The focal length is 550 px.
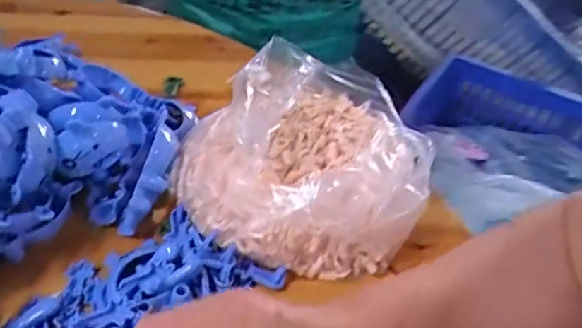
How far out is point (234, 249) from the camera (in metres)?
0.39

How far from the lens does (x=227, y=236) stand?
39.5cm

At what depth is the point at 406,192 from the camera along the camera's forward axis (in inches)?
16.34

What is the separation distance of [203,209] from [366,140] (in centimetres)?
16.4

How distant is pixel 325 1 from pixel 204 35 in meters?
0.41

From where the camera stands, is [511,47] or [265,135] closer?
[265,135]

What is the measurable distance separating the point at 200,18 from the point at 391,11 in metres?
0.60

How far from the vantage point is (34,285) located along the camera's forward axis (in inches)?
15.68

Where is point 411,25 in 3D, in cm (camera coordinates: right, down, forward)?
(31.9, -36.5, 146.0)

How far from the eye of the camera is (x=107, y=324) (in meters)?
0.34

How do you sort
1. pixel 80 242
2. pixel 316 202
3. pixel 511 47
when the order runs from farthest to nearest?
pixel 511 47, pixel 80 242, pixel 316 202

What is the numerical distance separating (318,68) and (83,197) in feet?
0.75

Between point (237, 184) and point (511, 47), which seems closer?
point (237, 184)

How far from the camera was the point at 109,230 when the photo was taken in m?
0.43

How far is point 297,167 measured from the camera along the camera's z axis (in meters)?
0.48

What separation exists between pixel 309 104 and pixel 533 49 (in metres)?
1.05

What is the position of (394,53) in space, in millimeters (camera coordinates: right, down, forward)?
(281, -300, 1500)

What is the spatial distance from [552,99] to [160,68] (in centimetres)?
108.2

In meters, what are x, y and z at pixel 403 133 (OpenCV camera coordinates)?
(0.093, -0.025, 0.455)

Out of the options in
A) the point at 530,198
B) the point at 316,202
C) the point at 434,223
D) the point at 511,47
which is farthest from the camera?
the point at 511,47

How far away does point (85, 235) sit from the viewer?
42.4cm

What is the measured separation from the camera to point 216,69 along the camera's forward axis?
2.054 feet

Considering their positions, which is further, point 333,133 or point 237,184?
point 333,133
